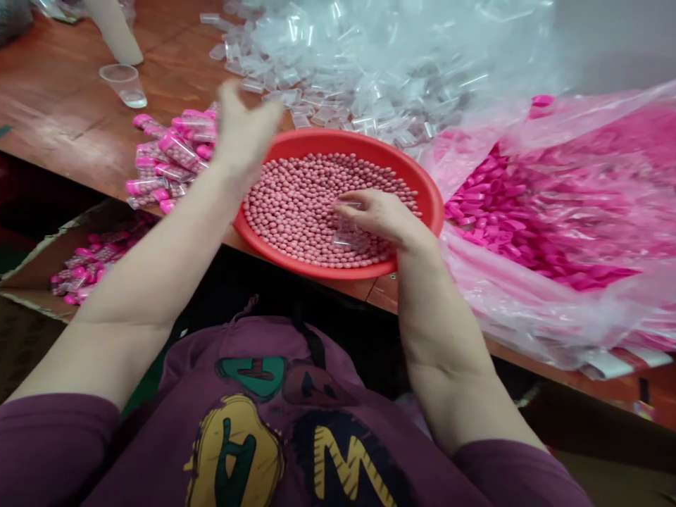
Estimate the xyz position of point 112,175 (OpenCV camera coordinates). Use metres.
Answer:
(-0.430, -0.202, 0.326)

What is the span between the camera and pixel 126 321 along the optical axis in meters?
0.148

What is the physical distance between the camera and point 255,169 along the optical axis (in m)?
0.202

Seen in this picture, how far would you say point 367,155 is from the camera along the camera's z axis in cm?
41.7

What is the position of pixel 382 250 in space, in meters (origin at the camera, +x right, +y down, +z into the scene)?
(0.063, -0.006, 0.377)

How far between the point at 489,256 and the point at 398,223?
10.69 inches

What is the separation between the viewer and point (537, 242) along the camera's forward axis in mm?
579

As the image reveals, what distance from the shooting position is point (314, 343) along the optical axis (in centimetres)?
36.2

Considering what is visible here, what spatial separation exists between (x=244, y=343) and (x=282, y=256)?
195 millimetres

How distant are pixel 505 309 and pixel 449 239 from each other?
165mm

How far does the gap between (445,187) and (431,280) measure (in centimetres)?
29.4

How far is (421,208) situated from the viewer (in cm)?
40.6

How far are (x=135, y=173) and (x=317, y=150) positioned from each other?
358mm

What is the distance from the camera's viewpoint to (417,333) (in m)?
0.307

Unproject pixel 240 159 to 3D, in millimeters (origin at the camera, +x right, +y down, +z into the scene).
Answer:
(-84, -111, 177)

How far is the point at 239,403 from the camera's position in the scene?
0.177 m

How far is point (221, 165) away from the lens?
0.566ft
